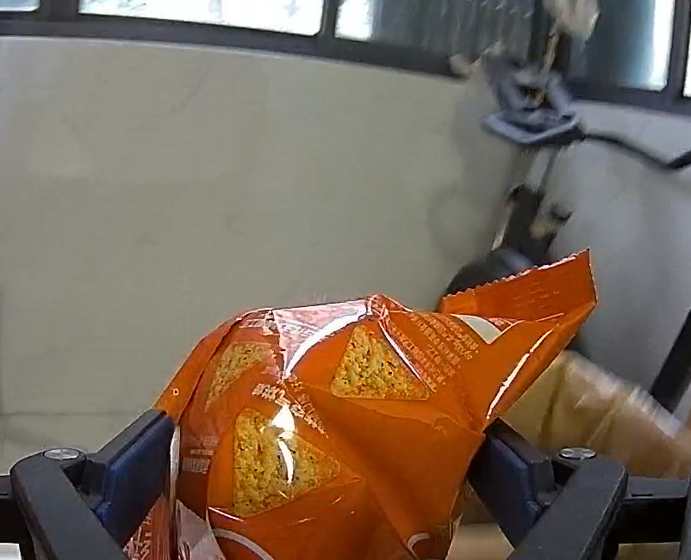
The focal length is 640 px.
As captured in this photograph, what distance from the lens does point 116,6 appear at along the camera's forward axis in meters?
1.431

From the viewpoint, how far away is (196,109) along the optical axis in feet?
4.721

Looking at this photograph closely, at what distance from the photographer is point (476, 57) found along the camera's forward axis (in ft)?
5.821

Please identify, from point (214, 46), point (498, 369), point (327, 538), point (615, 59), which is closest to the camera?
point (327, 538)

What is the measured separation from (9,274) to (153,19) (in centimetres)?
71.7

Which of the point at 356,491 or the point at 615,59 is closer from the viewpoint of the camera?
the point at 356,491

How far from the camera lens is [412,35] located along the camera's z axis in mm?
1714

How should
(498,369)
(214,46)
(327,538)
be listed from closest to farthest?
(327,538) → (498,369) → (214,46)

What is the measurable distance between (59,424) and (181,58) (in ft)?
3.088

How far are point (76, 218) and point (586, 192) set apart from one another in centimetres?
124.9

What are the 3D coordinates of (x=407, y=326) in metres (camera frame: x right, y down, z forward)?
(0.013, 0.010, 0.138)

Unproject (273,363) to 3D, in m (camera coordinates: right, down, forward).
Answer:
(-0.014, 0.017, 0.127)

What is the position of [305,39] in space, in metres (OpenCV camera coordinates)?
(-0.100, -0.623, 1.582)

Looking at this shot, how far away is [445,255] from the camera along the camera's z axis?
176.0 centimetres

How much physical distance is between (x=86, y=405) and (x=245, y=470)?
1582 millimetres

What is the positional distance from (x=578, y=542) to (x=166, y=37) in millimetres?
1590

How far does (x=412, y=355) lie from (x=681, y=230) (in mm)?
1318

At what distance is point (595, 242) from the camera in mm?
1516

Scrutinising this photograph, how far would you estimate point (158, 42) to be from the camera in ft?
4.587

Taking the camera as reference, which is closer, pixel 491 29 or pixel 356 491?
pixel 356 491

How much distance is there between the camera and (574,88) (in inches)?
67.89

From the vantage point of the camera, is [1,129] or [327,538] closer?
[327,538]

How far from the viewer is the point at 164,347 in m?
1.567
